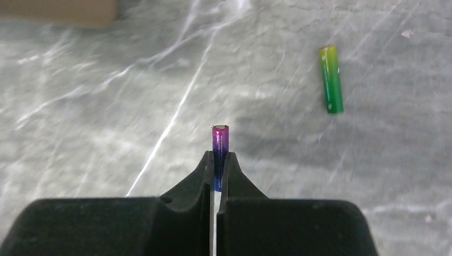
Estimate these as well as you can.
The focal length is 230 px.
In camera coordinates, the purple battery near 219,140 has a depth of 13.8 centimeters.
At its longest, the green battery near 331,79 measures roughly 4.3 centimeters.
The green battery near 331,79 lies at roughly 14.4 centimeters from the camera.
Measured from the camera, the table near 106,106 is 18.1 centimeters away.
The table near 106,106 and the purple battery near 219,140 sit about 10.4 centimeters from each other.
